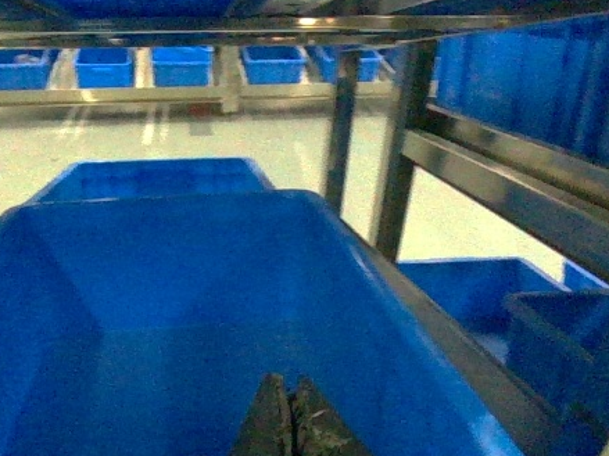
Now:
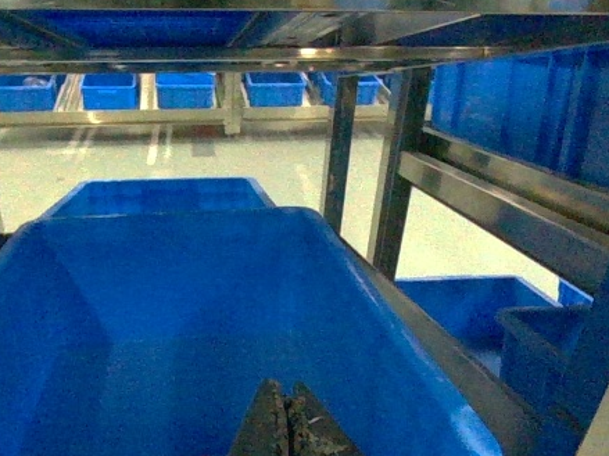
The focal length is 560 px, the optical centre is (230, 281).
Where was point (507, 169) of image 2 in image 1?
[517, 149]
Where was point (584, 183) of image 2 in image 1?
[603, 164]
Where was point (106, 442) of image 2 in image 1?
[98, 440]
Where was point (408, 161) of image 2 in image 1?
[412, 140]
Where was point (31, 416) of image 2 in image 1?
[19, 412]
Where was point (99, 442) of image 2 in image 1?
[90, 440]
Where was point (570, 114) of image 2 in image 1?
[588, 90]
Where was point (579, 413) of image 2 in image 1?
[604, 415]
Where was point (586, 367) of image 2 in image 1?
out of view
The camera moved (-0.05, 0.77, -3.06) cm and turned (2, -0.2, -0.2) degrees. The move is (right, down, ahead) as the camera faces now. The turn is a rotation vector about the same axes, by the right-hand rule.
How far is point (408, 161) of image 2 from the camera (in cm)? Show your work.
Same point in image 1: (412, 140)
Lens distortion: small
With the camera's turn undone = (412, 140) rotated by (-2, 0.2, 0.2) degrees = (413, 161)
Disparity in x = 413 − 408 = 5 px, too small to triangulate
Depth ≈ 99.0 cm
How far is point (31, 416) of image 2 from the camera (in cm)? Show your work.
Same point in image 1: (19, 412)
Lens distortion: small
With the camera's turn undone = (19, 412) rotated by (-2, 0.2, 0.2) degrees = (19, 432)
Disparity in y = 432 − 416 = 16 px
Pixels from centre = 432 − 281 = 151 px
Depth = (focal length × move down − pixels from centre × move ahead) / disparity = (560 × 0.77 − 151 × (-3.06)) / 16 = (431.2 − (-462.06)) / 16 = 893.26 / 16 = 55.8 cm
